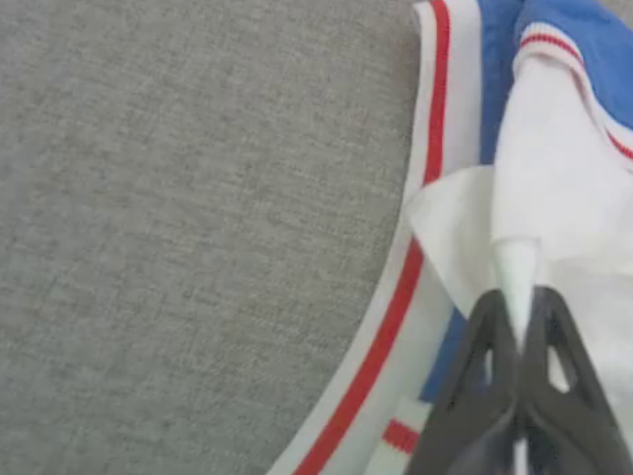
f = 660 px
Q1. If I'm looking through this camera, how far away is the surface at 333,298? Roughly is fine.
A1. 16 cm

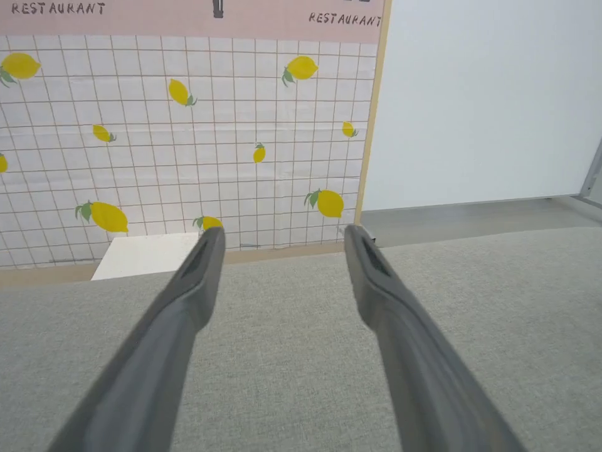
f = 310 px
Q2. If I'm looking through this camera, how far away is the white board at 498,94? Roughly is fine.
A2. 107 cm

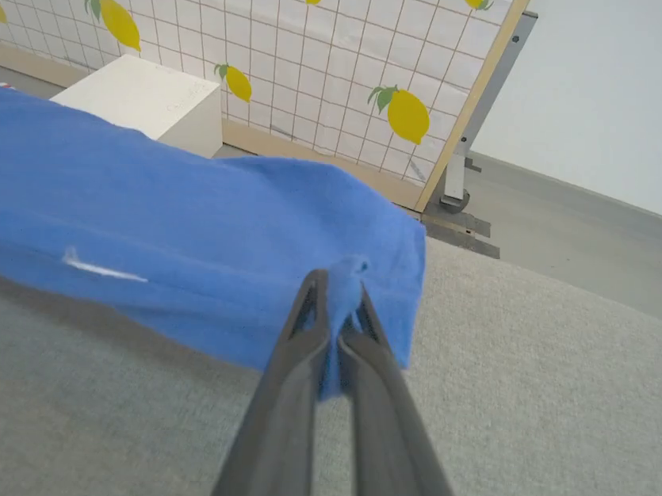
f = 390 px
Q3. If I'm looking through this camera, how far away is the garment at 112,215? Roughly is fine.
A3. 18 cm

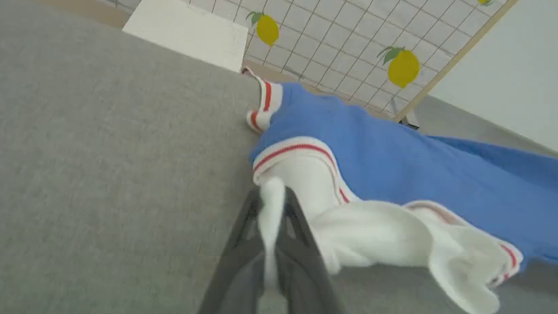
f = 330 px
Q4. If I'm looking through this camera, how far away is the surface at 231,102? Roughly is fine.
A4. 25 cm

